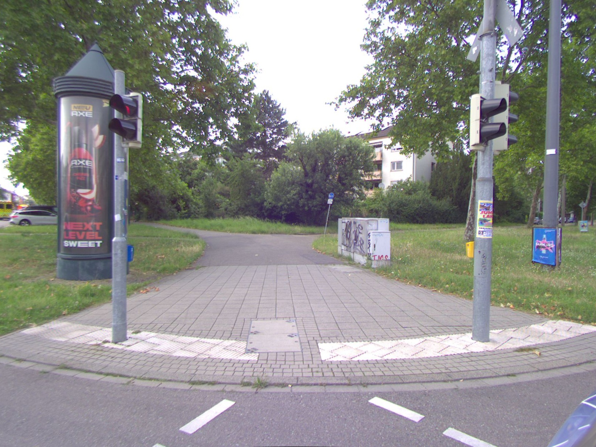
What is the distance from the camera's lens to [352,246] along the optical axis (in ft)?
41.0

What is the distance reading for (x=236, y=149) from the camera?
45083 millimetres

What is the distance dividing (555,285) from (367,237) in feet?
16.8

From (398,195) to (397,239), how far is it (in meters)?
21.7

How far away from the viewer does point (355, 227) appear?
1222 cm

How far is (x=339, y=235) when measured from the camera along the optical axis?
1375 centimetres

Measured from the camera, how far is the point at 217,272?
10238 mm

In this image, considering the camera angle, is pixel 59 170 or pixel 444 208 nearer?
pixel 59 170

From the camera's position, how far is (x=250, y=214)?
36491 mm

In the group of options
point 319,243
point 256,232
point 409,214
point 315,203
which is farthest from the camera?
point 409,214

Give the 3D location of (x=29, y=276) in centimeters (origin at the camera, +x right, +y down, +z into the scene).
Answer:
(-623, 118, 857)

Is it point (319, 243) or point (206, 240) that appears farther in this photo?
point (206, 240)

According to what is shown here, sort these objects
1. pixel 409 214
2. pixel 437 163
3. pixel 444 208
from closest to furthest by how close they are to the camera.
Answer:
pixel 409 214 < pixel 444 208 < pixel 437 163

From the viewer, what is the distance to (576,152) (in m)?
30.2

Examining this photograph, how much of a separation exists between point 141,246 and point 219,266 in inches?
205

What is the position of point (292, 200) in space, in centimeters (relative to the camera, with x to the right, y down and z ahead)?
(-40, -183, 3061)

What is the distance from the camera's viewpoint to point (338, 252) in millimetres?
13216

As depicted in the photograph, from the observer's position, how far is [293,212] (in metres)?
37.8

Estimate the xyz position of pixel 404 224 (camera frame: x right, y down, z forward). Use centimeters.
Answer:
(1144, 4, 3956)

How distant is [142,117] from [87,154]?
4.59 m

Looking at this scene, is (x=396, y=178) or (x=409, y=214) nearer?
(x=409, y=214)

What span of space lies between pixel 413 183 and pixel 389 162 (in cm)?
584

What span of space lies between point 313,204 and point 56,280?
905 inches
